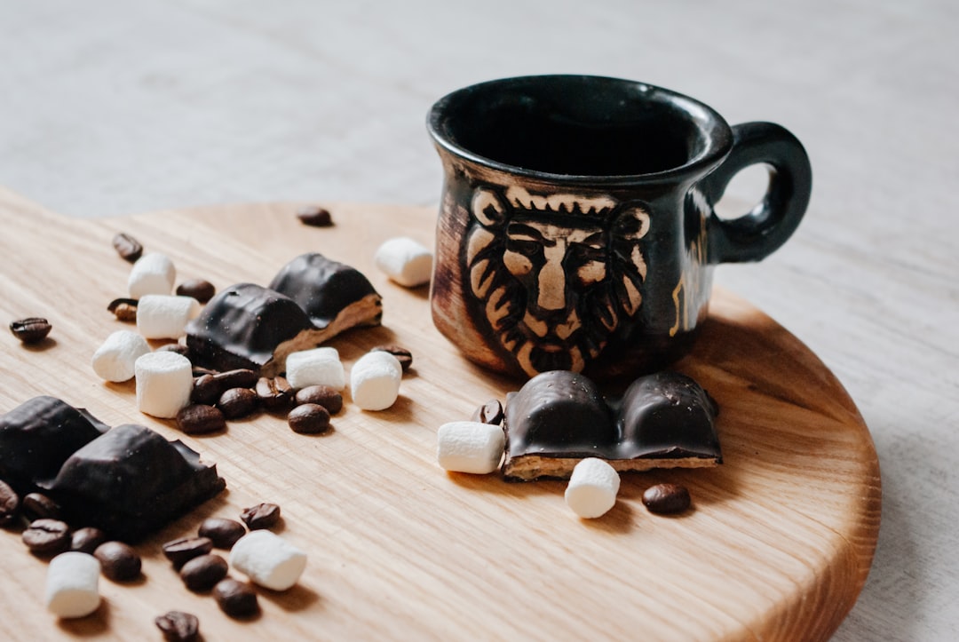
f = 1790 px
Edge to edge, how wide is the white marshmallow at (267,559)? -> around 1 cm
Edge to edge, how wide is the black ceramic mug? -> around 9 cm
Calculate the distance from the white marshmallow at (267,559) to the black ceramic mug at (595,220). -> around 11 cm
Which is nearest the camera out of the mug rim and the white marshmallow at (267,559)? -> the white marshmallow
distance from the dark chocolate piece at (608,428) to the mug rim at (662,94)? -> around 9 cm
